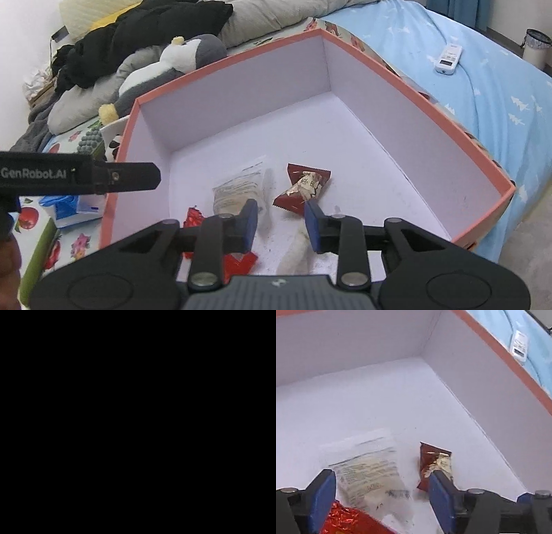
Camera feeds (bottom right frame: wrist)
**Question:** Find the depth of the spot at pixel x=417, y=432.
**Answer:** 38.4 cm

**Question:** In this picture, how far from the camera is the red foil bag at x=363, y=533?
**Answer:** 26.0 cm

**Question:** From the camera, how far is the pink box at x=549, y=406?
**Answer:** 33.2 cm

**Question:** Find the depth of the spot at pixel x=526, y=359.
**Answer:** 62.0 cm

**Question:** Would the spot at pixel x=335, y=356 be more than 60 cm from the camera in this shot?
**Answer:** No

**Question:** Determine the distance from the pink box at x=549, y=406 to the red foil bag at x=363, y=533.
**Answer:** 24.5 cm

